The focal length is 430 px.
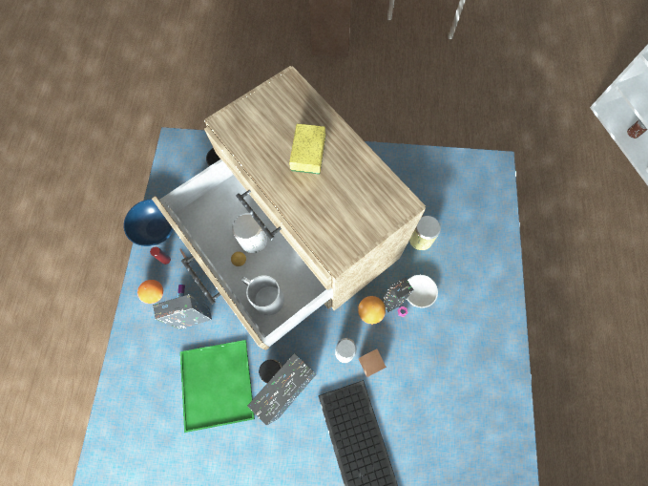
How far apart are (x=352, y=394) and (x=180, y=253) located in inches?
25.77

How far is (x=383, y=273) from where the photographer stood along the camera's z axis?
1273 millimetres

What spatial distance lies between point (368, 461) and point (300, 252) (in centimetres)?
57.7

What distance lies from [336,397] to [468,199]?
0.729m

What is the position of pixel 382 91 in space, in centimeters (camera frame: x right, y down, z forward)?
(32.5, -84.7, 235.4)

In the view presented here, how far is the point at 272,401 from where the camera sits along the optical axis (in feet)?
3.148

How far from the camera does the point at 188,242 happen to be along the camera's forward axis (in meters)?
1.056

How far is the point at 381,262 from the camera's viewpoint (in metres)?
1.109

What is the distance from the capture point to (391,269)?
127.7 centimetres

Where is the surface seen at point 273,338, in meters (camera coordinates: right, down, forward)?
(-0.121, 0.229, 1.029)

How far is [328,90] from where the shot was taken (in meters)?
2.362

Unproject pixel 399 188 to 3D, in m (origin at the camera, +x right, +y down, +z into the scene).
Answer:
(0.169, -0.122, 0.946)

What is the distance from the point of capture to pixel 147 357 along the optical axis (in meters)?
1.208

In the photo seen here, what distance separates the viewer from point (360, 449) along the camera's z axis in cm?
110.9

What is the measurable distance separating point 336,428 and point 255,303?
0.392 metres

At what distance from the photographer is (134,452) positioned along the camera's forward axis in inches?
44.53

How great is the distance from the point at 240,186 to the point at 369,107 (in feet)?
4.380

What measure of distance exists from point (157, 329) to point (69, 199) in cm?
132.3
